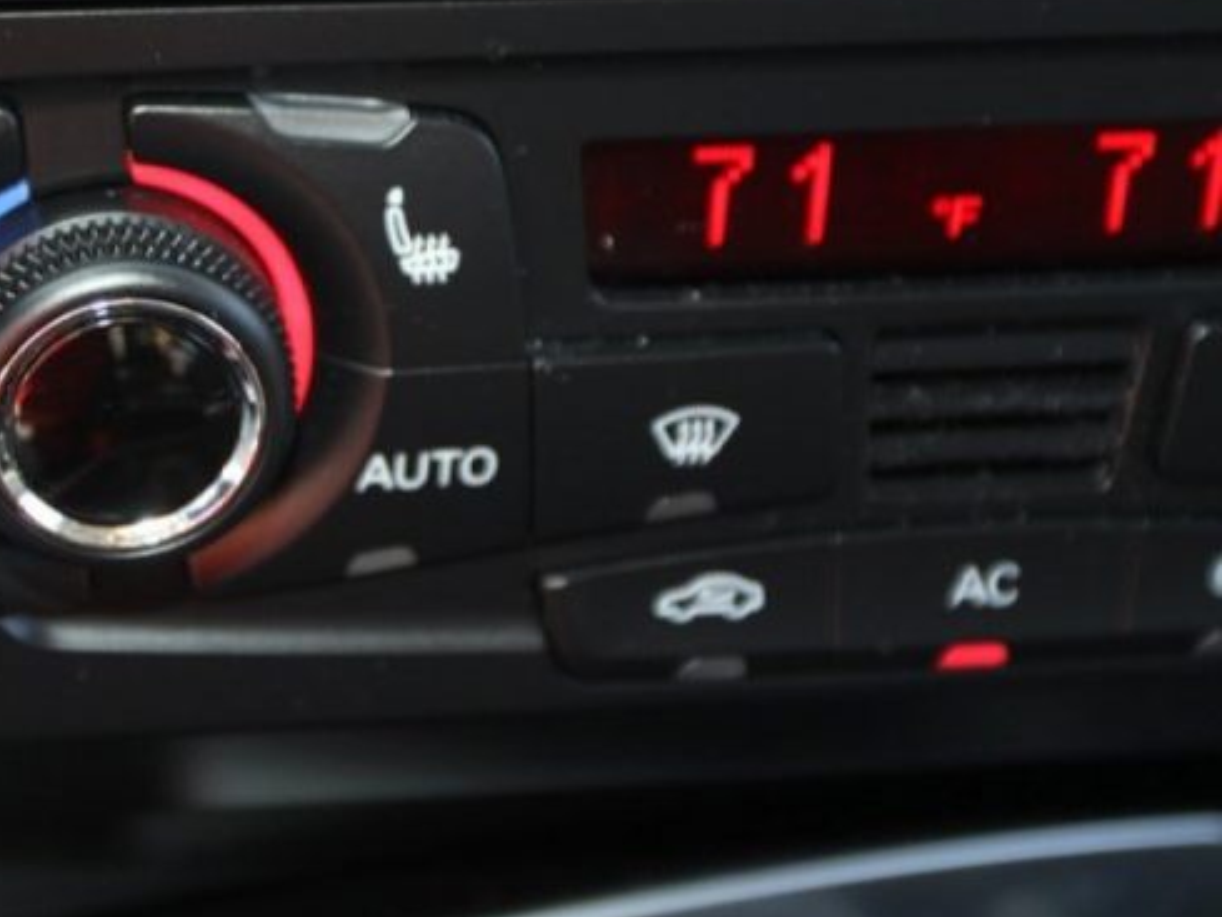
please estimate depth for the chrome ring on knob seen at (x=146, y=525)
~22.8 centimetres.
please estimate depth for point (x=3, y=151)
~22.7 centimetres.
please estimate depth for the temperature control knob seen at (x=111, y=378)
~22.4 centimetres.
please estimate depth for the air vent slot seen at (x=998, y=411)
~24.5 centimetres.
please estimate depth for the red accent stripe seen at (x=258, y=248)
~23.3 centimetres.
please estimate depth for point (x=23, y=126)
~22.7 centimetres.
